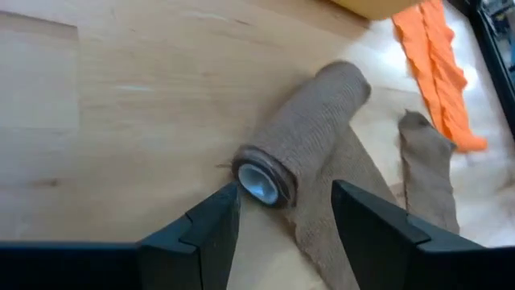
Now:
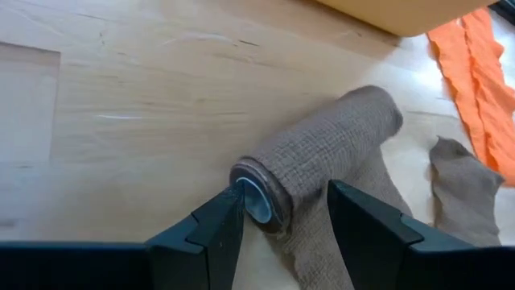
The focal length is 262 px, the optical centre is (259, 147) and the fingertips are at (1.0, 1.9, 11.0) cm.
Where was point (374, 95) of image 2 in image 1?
[347, 71]
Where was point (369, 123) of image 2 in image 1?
[345, 97]
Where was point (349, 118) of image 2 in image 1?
[329, 95]
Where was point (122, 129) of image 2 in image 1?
[140, 99]
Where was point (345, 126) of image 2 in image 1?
[326, 102]
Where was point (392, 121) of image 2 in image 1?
[363, 92]
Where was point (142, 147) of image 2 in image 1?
[158, 117]
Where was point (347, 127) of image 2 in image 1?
[328, 103]
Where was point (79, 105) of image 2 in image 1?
[100, 76]
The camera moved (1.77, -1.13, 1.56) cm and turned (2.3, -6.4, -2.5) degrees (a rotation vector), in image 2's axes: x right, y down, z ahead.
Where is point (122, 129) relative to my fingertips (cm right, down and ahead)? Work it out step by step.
Same point in image 1: (140, 99)
Lens distortion: small
Without the rotation = (140, 99) rotated by (-2.3, 6.4, 2.5) degrees = (176, 107)
Parallax in x = 176 - 122 = 54 px
Pixels from centre = 176 - 259 = -83 px
Depth = (focal length * move right - pixels from centre * move ahead) / parallax = (262 * 1.77 - (-83) * 1.56) / 54 = (463.74 - (-129.48)) / 54 = 593.22 / 54 = 11.0 cm
Right of the camera = (x - centre x) * depth / focal length = (122 - 259) * 11.0 / 262 = -5.8 cm
Down from the camera = (y - centre y) * depth / focal length = (129 - 147) * 11.0 / 262 = -0.8 cm
From the fingertips = (right, down, depth) - fingertips = (-5.8, -0.8, 11.0) - (1.0, 1.9, 11.0) = (-6.8, -2.7, 0.0) cm
Between the fingers? no
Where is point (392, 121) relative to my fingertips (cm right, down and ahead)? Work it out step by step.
Same point in image 1: (363, 92)
Lens distortion: small
Without the rotation = (363, 92) rotated by (-2.3, 6.4, 2.5) degrees = (400, 106)
Parallax in y = 106 - 121 = -15 px
Pixels from centre = 106 - 147 = -41 px
Depth = (focal length * move down - pixels from centre * move ahead) / parallax = (262 * (-1.13) - (-41) * 1.56) / (-15) = (-296.06 - (-63.96)) / (-15) = -232.1 / (-15) = 15.5 cm
Right of the camera = (x - centre x) * depth / focal length = (392 - 259) * 15.5 / 262 = 7.9 cm
Down from the camera = (y - centre y) * depth / focal length = (121 - 147) * 15.5 / 262 = -1.5 cm
From the fingertips = (right, down, depth) - fingertips = (7.9, -1.5, 15.5) - (1.0, 1.9, 11.0) = (6.9, -3.4, 4.5) cm
Between the fingers? no
